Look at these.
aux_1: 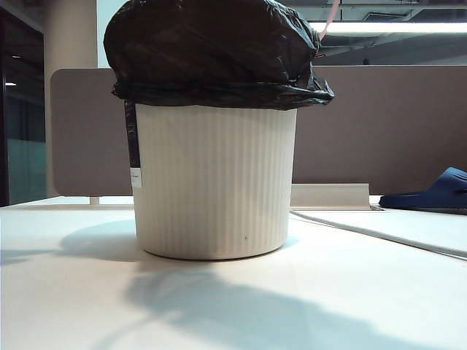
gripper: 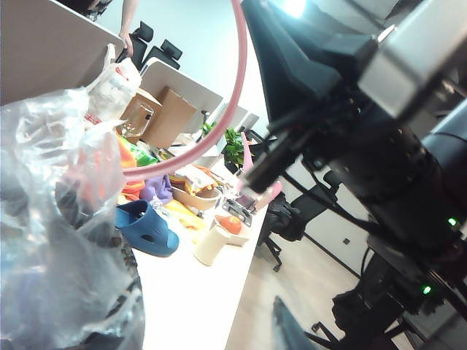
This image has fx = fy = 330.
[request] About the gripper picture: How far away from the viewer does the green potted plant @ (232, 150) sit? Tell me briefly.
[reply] Roughly 1.62 m.
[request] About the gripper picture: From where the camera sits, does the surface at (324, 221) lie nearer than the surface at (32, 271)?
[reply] No.
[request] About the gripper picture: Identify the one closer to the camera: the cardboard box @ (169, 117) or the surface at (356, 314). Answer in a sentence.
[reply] The surface at (356, 314) sits closer.
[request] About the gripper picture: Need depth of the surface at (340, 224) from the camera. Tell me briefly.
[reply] About 5.06 m.
